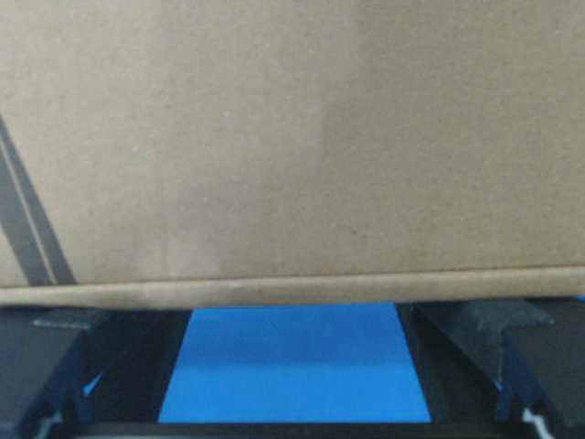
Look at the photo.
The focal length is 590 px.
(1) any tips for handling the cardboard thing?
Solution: grip it gently so the cardboard doesn't get crushed or dented.
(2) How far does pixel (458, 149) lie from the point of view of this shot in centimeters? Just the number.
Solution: 8.5
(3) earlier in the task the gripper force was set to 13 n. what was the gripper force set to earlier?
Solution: the gripper force was set to 13 n.
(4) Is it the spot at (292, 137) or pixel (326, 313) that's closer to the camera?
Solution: spot at (292, 137)
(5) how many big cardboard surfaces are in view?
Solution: just one
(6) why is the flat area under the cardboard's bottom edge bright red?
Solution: it's not red, it's blue
